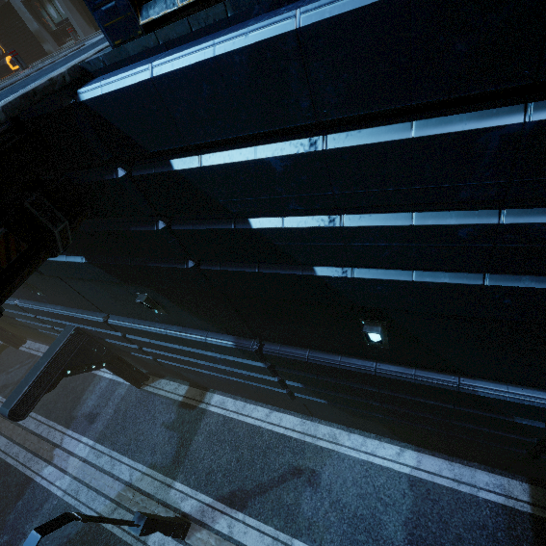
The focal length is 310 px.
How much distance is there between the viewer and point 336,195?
3264 mm

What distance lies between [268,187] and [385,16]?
1796 millimetres

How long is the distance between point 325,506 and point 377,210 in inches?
415

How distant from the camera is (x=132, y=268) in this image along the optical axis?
20.9ft

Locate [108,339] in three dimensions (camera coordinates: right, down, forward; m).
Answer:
(-6.76, 2.74, 12.62)

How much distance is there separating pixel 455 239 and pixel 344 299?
185 cm

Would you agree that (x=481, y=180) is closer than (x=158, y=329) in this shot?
Yes

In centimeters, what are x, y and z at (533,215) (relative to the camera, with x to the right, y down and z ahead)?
(233, -51, 276)

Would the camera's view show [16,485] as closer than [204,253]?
No

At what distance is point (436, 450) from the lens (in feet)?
31.9

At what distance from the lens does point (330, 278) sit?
4390 mm

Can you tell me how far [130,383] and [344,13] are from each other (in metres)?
16.6

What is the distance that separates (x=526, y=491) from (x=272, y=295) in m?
9.87

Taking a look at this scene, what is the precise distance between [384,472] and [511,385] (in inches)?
255

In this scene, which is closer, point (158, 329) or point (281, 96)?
point (281, 96)

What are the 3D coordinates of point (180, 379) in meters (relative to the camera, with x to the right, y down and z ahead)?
(-4.49, 5.20, 14.89)

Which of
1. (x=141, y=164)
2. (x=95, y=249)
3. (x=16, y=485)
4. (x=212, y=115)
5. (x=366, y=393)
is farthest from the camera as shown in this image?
(x=16, y=485)

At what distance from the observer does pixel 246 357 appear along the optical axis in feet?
27.4

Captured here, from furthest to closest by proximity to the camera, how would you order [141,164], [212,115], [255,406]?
[255,406] → [141,164] → [212,115]

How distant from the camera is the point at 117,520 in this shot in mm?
8614

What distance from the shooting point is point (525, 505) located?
846cm

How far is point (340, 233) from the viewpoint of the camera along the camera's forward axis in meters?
3.66

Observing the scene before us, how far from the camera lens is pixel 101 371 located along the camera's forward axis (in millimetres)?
17150
